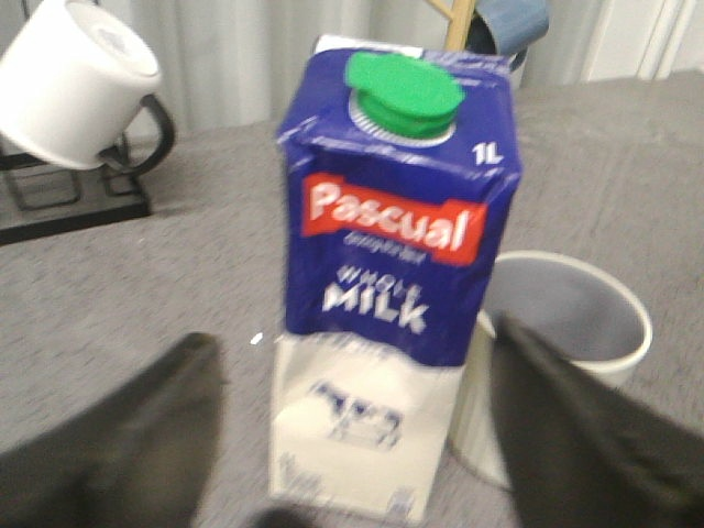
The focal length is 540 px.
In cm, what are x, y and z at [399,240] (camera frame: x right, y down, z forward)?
(1.5, 0.0, 16.9)

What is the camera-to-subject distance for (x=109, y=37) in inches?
14.11

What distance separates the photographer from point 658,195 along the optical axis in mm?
556

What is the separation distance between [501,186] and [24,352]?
0.303 meters

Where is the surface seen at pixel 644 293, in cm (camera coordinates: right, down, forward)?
(22.4, 4.1, 41.9)

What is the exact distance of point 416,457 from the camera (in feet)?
0.755

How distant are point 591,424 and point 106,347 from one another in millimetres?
317

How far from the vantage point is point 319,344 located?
0.199 m

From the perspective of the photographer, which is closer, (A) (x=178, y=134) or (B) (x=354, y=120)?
(B) (x=354, y=120)

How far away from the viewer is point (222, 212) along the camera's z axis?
464mm

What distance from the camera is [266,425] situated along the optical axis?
11.62 inches

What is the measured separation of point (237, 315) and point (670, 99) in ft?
2.508

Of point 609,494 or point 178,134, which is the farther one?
point 178,134

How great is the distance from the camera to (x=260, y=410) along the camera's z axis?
30.3 centimetres

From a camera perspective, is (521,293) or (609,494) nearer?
(609,494)

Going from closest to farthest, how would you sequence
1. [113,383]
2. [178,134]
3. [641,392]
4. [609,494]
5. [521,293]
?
[609,494]
[521,293]
[113,383]
[641,392]
[178,134]

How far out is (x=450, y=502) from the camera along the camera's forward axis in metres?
0.266

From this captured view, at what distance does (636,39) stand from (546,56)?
172 mm

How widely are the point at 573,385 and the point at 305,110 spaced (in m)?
0.115

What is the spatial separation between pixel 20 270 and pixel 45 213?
58 millimetres

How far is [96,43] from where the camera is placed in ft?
1.127

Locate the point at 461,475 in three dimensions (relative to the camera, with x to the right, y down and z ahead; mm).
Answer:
(55, 121, 278)

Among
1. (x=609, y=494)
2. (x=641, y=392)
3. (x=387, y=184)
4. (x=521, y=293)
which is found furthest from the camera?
(x=641, y=392)
